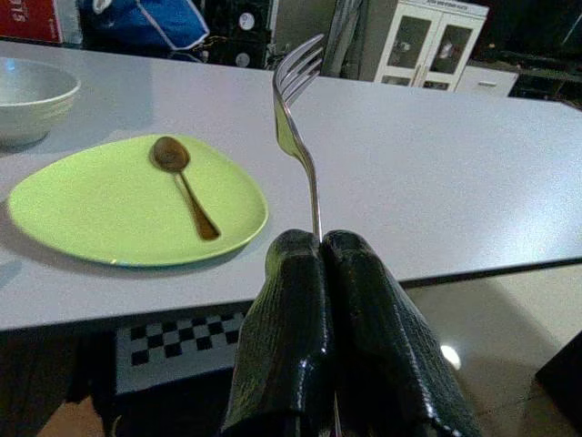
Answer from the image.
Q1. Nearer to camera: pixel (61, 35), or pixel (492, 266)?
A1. pixel (492, 266)

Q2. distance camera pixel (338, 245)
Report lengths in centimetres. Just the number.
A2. 8.8

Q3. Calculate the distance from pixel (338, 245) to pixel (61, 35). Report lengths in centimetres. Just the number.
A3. 90.0

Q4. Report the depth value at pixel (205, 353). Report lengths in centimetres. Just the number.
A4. 72.1

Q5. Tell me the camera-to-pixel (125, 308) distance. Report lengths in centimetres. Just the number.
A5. 25.6

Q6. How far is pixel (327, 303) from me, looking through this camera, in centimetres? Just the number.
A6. 6.6

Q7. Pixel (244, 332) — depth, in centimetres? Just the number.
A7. 6.6

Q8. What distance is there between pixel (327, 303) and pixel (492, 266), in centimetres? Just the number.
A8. 36.9

